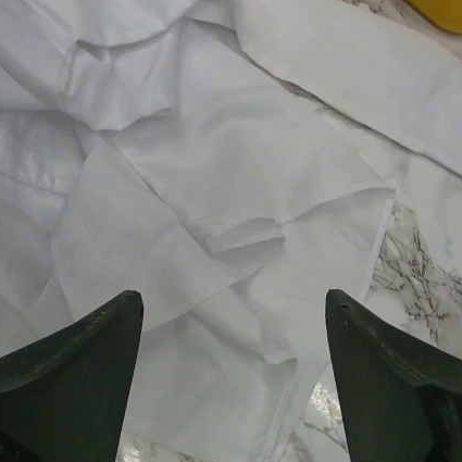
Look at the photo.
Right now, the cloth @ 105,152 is 20.2 centimeters from the gripper tips.
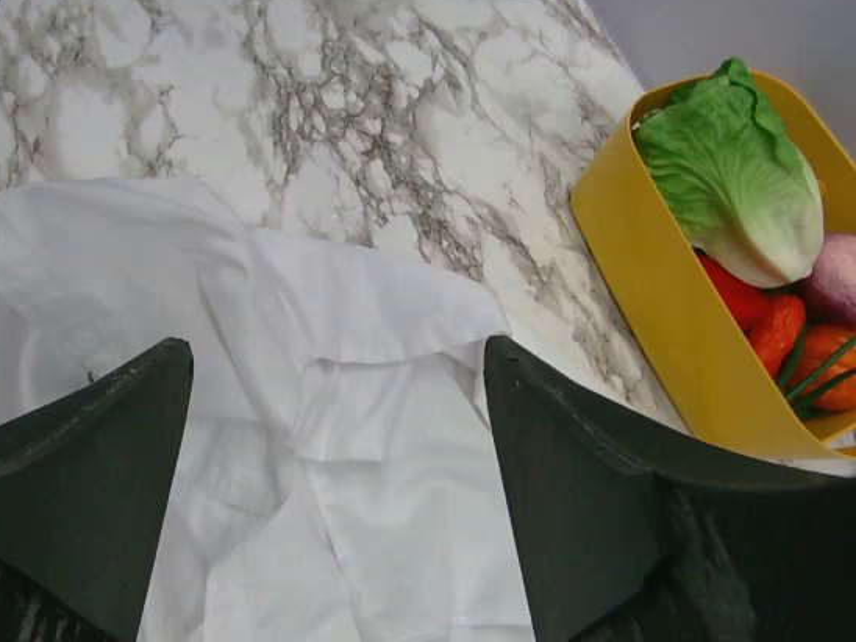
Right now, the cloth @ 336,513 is 29.7 centimeters from the gripper tips.
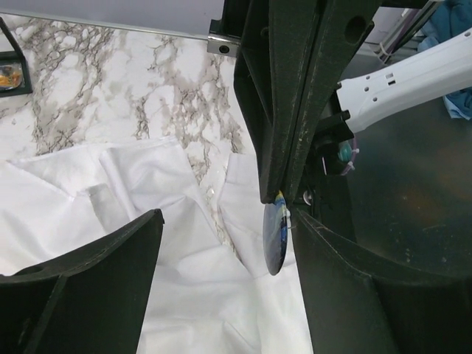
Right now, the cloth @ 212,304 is 22.2 centimeters from the gripper tips.
